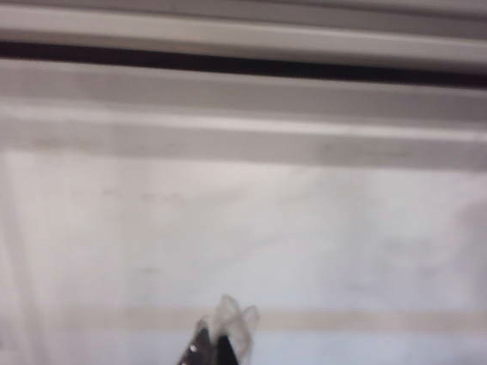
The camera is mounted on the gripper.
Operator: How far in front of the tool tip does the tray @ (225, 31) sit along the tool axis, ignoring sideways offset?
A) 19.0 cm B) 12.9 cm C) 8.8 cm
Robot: A
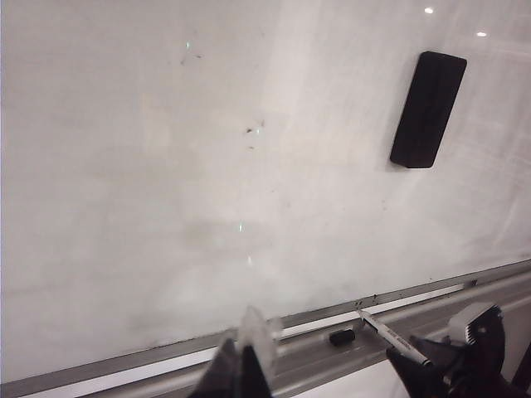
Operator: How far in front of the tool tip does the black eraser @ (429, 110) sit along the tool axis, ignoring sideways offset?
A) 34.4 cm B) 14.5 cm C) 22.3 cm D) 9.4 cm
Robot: A
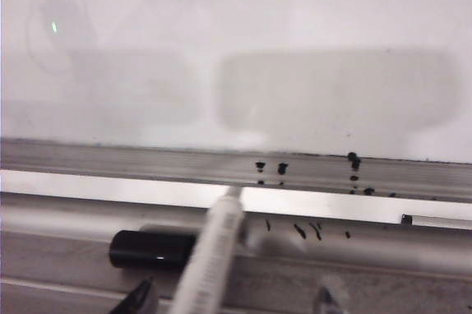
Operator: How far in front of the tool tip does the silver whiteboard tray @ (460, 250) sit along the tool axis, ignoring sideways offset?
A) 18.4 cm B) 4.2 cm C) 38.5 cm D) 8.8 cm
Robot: B
